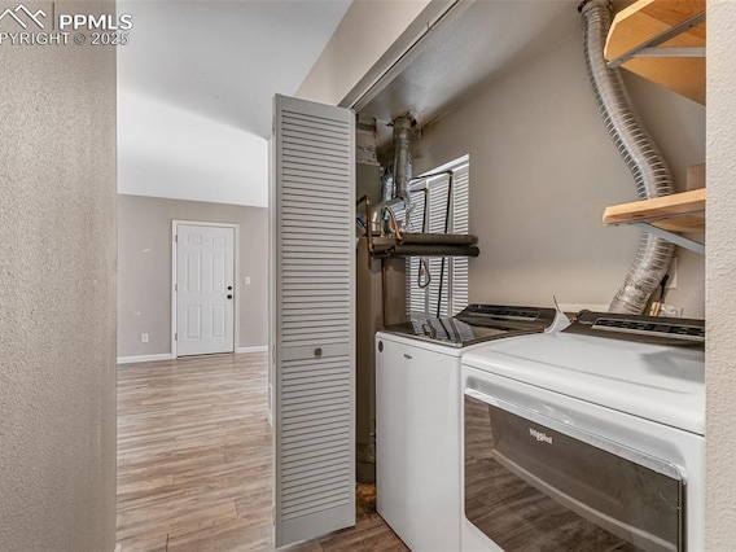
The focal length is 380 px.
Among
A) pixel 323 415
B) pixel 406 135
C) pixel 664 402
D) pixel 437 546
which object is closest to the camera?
pixel 664 402

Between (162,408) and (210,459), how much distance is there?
1247 millimetres

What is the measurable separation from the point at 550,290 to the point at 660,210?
44.5 inches

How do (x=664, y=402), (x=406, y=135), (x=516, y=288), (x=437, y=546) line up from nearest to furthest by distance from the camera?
(x=664, y=402) → (x=437, y=546) → (x=516, y=288) → (x=406, y=135)

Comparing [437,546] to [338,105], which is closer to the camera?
[437,546]

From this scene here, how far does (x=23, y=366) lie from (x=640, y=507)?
4.36 feet

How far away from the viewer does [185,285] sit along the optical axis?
224 inches

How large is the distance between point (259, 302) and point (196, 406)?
2.71 m

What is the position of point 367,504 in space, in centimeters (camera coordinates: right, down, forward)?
(0, 121, 202)

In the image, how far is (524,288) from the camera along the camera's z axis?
6.66ft

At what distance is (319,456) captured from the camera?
1.75m

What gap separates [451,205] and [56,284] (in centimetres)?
224

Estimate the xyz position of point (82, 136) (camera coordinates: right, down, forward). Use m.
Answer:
(-0.84, -0.41, 1.16)

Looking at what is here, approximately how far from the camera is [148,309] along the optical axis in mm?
5537

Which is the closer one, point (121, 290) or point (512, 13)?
point (512, 13)

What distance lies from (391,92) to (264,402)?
2.92m

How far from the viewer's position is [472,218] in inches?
95.4

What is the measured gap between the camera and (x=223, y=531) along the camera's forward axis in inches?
71.7

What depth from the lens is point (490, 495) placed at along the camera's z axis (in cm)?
118

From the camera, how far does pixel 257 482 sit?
2253mm

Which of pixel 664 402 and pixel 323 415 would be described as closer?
pixel 664 402

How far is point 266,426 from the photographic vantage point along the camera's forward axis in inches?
121

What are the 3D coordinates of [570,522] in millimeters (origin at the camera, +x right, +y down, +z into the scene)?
(516, 626, 941)
